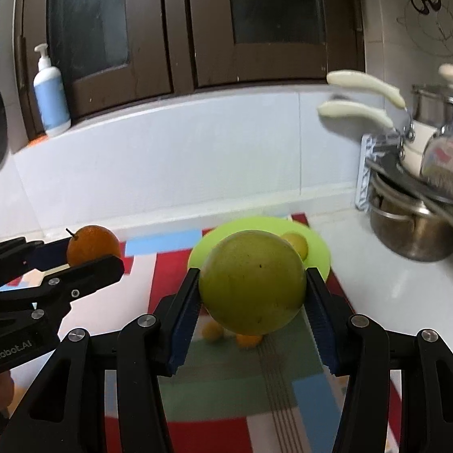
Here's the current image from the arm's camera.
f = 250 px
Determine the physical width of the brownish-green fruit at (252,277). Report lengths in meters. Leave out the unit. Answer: 0.045
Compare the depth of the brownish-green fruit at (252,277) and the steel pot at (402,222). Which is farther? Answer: steel pot
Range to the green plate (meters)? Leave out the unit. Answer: 0.369
